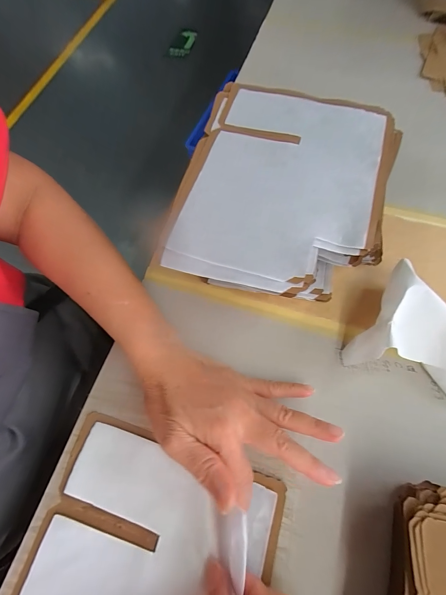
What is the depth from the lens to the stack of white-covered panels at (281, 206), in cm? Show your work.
Edge pixels: (170, 218), (382, 256)
Real span across the view ≈ 24.6 cm
Span in pixels = √((382 − 170)² + (256 − 218)²) = 215 px
Focal length ≈ 280 px
Distance from the camera = focal length × real span ÷ span in pixels = 280 × 24.6 ÷ 215 = 32.0 cm
